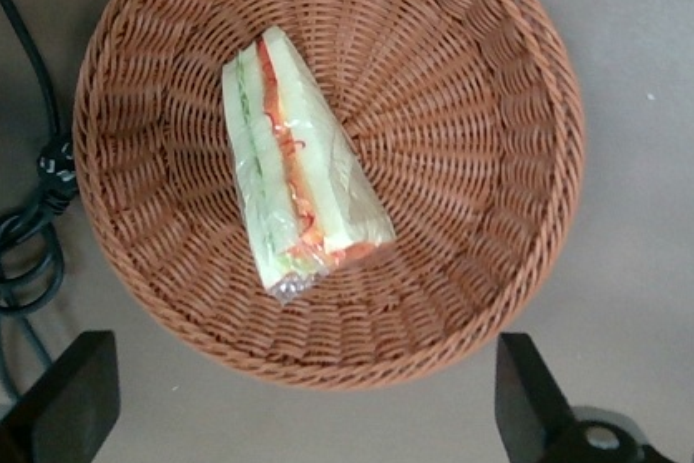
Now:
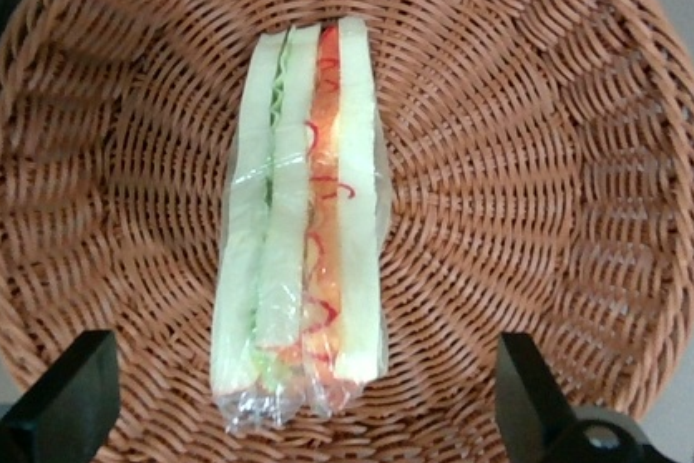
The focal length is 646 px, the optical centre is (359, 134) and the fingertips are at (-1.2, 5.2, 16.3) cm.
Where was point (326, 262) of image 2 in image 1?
[299, 192]
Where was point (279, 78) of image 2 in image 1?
[241, 90]
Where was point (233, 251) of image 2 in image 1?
[248, 207]
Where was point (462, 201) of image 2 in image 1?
[415, 134]
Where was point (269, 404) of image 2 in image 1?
[296, 282]
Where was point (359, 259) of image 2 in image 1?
[318, 182]
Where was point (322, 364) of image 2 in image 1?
[316, 248]
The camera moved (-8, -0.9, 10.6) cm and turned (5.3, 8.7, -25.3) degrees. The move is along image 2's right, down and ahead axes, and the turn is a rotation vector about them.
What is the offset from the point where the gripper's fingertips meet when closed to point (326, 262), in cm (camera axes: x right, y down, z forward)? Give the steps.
In image 1: (299, 192)
Lens distortion: small
With the camera's turn undone = (299, 192) rotated by (-5.3, -8.7, 25.3) degrees = (166, 199)
Shift in x = 166 − 326 = -160 px
Pixels from centre = 166 − 359 = -193 px
Depth = (focal length × move right − pixels from centre × move ahead) ÷ shift = (646 × (-8) − (-193) × 10.6) ÷ (-160) = (-5168 − (-2045.8)) ÷ (-160) = -3122.2 ÷ (-160) = 19.5 cm
Right of the camera = (x − centre x) × depth ÷ focal length = (326 − 359) × 19.5 ÷ 646 = -1.0 cm
Down from the camera = (y − centre y) × depth ÷ focal length = (262 − 134) × 19.5 ÷ 646 = 3.9 cm
Offset = (right, down, depth) − fingertips = (-1.0, 3.9, 19.5) − (-1.2, 5.2, 16.3) = (0.2, -1.3, 3.2) cm
Would closing now pinch that exact spot? no
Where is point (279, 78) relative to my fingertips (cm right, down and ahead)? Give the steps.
In image 1: (241, 90)
Lens distortion: small
With the camera's turn undone = (241, 90) rotated by (-5.3, -8.7, 25.3) degrees = (159, 78)
Shift in x = 159 − 279 = -120 px
Pixels from centre = 159 − 359 = -200 px
Depth = (focal length × move right − pixels from centre × move ahead) ÷ shift = (646 × (-8) − (-200) × 10.6) ÷ (-120) = (-5168 − (-2120)) ÷ (-120) = -3048 ÷ (-120) = 25.4 cm
Right of the camera = (x − centre x) × depth ÷ focal length = (279 − 359) × 25.4 ÷ 646 = -3.1 cm
Down from the camera = (y − centre y) × depth ÷ focal length = (78 − 134) × 25.4 ÷ 646 = -2.2 cm
Offset = (right, down, depth) − fingertips = (-3.1, -2.2, 25.4) − (-1.2, 5.2, 16.3) = (-1.9, -7.4, 9.1) cm
Would closing now pinch that exact spot? no
